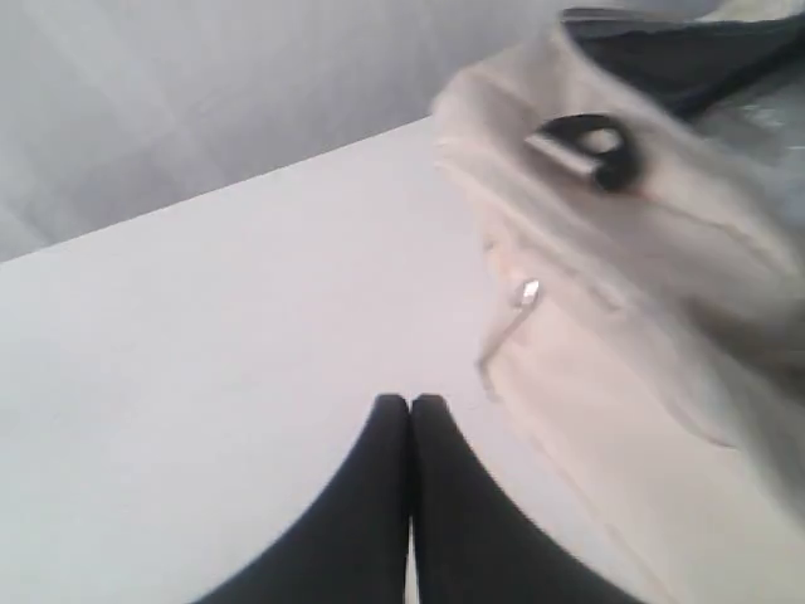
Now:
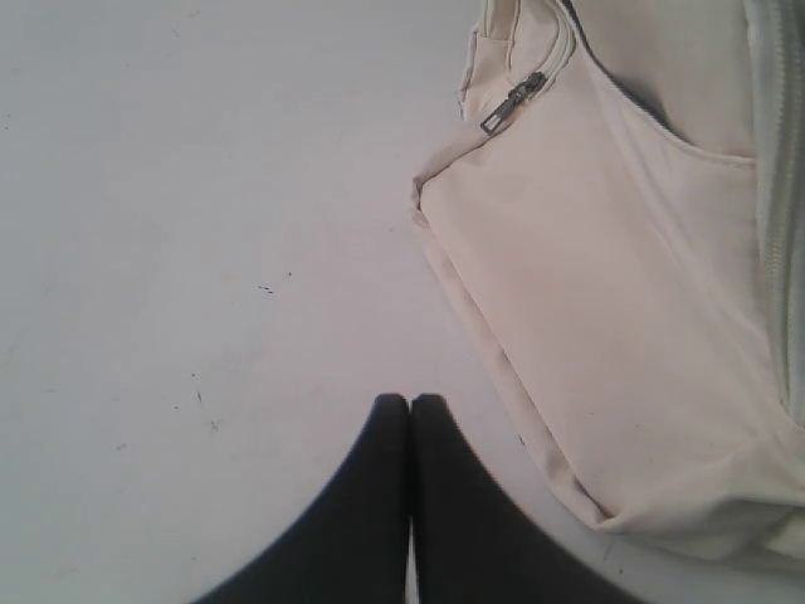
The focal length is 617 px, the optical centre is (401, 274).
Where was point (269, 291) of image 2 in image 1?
hidden
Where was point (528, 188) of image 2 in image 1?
[575, 366]
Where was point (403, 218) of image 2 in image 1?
[479, 395]
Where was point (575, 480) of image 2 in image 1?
out of view
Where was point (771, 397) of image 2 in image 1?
out of view
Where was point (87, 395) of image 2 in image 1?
out of view
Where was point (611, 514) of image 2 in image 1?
out of view
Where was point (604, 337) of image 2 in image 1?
[686, 508]
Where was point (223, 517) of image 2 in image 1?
out of view
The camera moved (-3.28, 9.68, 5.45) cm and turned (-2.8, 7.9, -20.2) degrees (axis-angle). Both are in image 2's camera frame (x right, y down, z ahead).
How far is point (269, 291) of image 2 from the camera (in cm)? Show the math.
Match in image 1: hidden, so can't triangulate
Depth by eye ~ 31.5 cm
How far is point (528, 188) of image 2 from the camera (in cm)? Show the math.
Match in image 1: (575, 366)
Lens distortion: small
Without the rotation = (575, 366) rotated by (2.8, -7.9, 20.2) degrees = (451, 372)
Shift in y = 372 - 188 = 184 px
Pixels from centre = 372 - 274 = 98 px
Depth = (focal length * move down - pixels from centre * move ahead) / shift = (617 * 9.68 - 98 * 5.45) / 184 = (5972.56 - 534.1) / 184 = 5438.46 / 184 = 29.6 cm
